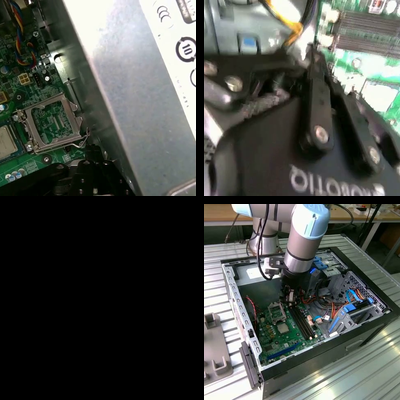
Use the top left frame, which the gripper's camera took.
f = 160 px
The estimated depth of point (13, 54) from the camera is 16.9 centimetres.
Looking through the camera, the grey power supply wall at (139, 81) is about 4.2 centimetres away.
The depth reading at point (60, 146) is 17.6 centimetres.
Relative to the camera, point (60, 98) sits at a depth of 17.5 centimetres.
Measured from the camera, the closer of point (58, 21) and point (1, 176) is point (58, 21).
